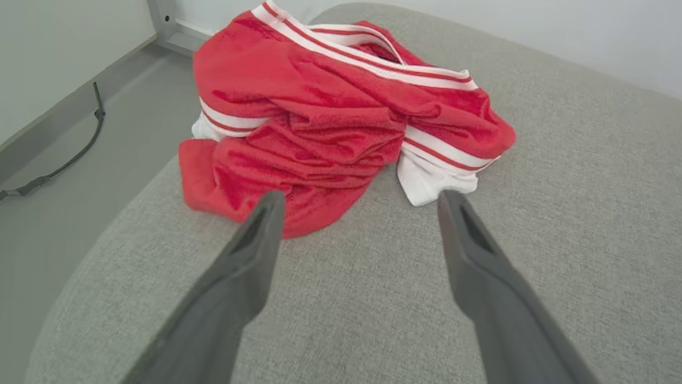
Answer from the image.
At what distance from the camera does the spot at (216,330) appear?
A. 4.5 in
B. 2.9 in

B.

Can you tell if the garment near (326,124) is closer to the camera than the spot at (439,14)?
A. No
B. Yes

B.

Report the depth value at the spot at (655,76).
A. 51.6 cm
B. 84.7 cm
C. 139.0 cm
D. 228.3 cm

A.

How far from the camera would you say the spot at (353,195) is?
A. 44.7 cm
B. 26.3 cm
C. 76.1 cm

B.

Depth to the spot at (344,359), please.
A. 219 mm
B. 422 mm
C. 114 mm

A.

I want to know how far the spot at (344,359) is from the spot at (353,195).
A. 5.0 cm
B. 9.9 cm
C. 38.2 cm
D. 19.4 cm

B.

